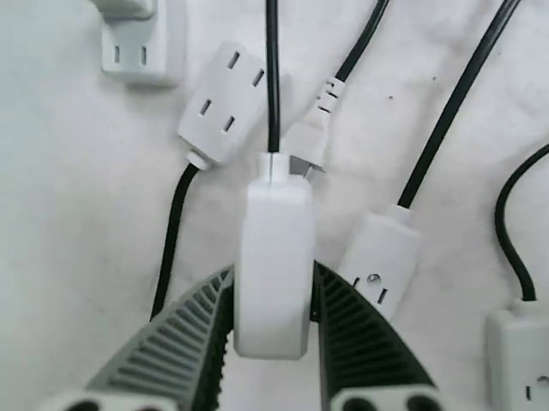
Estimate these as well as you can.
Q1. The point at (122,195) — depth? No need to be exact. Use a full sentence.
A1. Seen from the camera, the point at (122,195) lies at a depth of 20 cm.

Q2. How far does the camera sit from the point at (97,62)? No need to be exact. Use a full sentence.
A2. The camera sees the point at (97,62) at a depth of 19 cm.

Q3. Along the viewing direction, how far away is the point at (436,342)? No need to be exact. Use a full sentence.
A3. The point at (436,342) sits 18 cm from the camera.

